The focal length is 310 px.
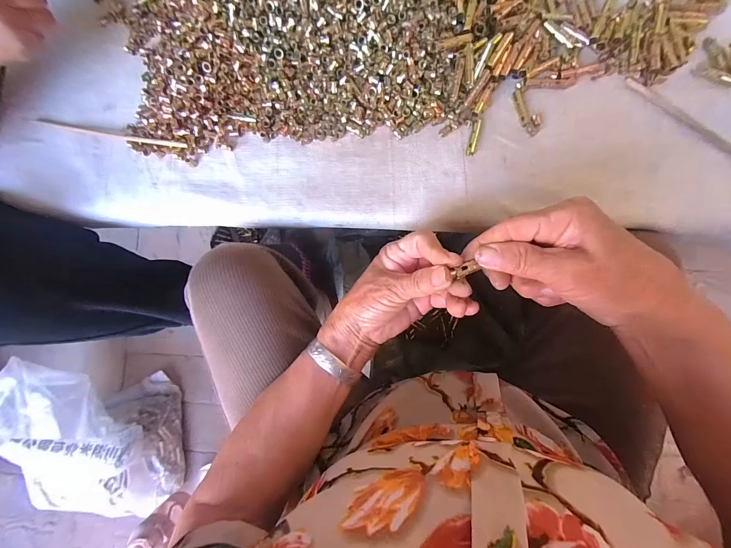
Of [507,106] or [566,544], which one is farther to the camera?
[507,106]

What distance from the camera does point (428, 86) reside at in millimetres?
339

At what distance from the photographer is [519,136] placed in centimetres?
33.9

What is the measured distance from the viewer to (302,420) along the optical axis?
11.17 inches

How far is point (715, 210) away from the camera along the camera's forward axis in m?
0.314

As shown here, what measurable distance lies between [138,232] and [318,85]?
2.342 ft

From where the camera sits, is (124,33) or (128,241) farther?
(128,241)

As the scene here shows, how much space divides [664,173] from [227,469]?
0.497 metres

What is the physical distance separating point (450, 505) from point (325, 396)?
144mm

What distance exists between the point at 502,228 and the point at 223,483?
0.981 feet

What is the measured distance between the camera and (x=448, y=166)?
34.4 centimetres

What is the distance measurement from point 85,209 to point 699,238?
2.221ft

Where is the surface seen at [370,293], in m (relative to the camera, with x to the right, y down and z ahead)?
(0.005, 0.017, 0.277)

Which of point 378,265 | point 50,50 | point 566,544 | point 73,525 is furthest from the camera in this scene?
point 73,525

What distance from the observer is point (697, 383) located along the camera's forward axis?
0.205 meters

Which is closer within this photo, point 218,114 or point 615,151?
point 615,151

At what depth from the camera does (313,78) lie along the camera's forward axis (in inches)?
13.78

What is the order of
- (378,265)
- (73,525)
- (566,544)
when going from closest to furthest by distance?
(566,544) < (378,265) < (73,525)

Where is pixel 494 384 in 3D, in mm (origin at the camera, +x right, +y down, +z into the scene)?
(142, 121, 346)

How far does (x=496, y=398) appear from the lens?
326mm

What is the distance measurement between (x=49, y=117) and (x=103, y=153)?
0.098 meters

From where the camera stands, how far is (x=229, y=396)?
331 millimetres

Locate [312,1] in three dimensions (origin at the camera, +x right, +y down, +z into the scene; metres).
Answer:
(-0.055, -0.285, 0.329)
